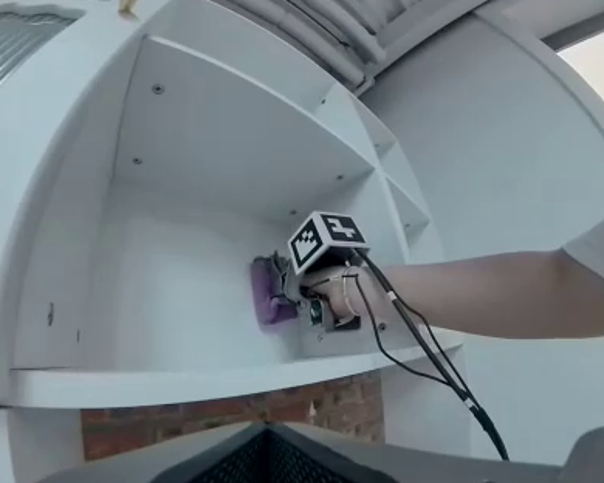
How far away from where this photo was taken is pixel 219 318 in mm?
360

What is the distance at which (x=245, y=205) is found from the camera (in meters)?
0.469

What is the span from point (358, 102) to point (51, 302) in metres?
0.750

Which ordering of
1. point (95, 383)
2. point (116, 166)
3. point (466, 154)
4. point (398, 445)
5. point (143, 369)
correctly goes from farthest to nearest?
point (466, 154) → point (398, 445) → point (116, 166) → point (143, 369) → point (95, 383)

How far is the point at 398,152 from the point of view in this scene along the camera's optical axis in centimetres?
76.6

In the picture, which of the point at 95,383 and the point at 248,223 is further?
the point at 248,223

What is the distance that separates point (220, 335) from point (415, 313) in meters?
0.293

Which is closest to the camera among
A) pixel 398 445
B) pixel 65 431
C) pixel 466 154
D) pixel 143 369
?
pixel 65 431

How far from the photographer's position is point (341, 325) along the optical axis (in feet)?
1.058

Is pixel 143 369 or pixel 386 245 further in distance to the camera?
pixel 386 245

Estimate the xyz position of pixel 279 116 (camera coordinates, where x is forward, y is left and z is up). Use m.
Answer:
(0.318, 0.027, 0.173)

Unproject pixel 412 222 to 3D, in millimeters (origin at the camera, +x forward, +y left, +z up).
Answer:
(615, -291, 59)

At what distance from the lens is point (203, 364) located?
305 mm

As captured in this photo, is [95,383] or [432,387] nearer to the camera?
[95,383]

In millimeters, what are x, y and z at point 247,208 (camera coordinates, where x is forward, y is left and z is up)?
(479, 111, 71)

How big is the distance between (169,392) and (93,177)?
9.11 inches

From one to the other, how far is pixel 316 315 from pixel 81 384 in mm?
287

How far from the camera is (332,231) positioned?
0.305 meters

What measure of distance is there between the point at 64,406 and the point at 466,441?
728mm

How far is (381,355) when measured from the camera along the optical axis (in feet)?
0.693

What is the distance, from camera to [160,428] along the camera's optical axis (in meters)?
0.257

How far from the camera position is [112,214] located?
30.9 cm

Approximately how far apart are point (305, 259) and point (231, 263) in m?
0.179
